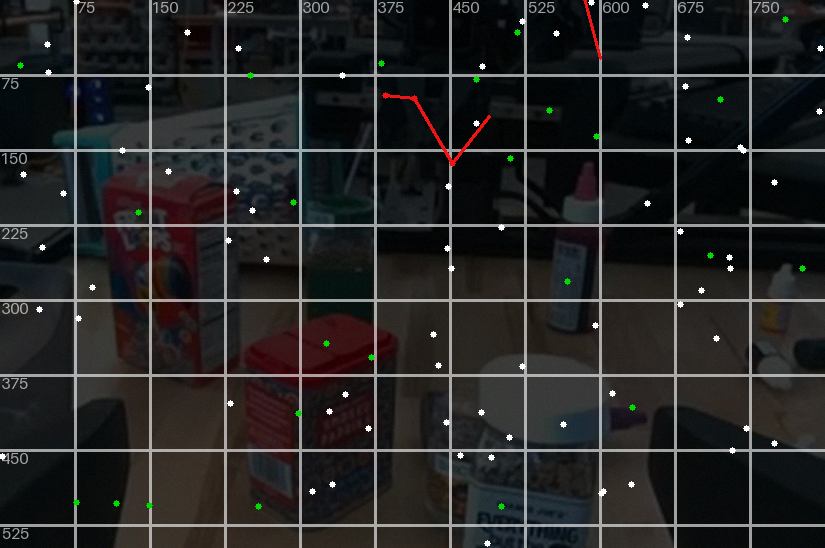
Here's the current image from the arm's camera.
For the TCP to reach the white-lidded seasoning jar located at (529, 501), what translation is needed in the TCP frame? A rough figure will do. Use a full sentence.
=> The hand-frame displacement from the fingertips to the white-lidded seasoning jar located at (529, 501) is 68 mm right, 120 mm down and 162 mm forward.
